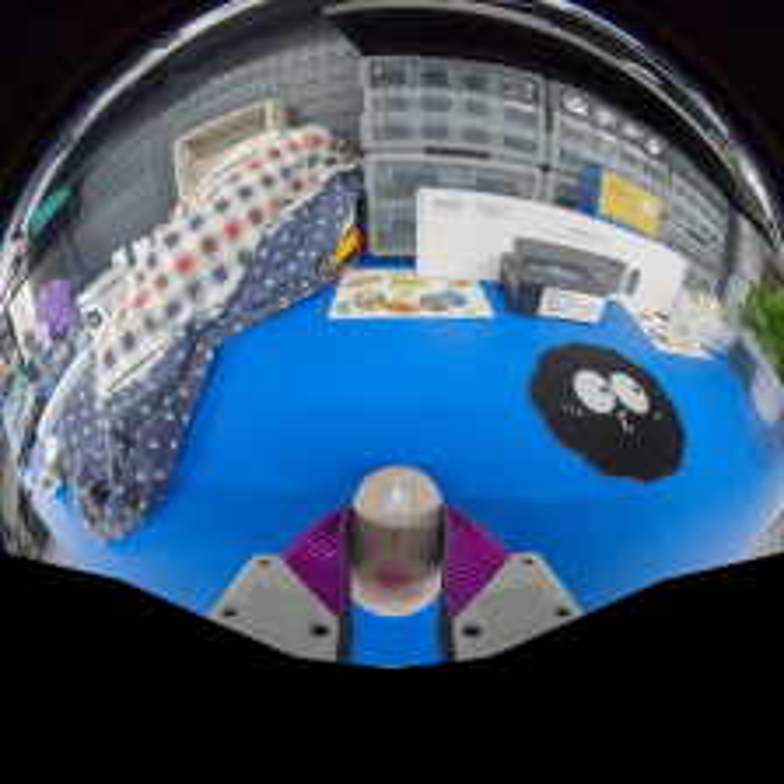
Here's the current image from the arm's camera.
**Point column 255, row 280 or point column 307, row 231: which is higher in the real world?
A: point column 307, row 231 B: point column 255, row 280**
A

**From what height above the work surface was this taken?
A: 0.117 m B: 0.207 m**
B

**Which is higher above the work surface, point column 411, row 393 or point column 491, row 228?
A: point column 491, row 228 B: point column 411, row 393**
A

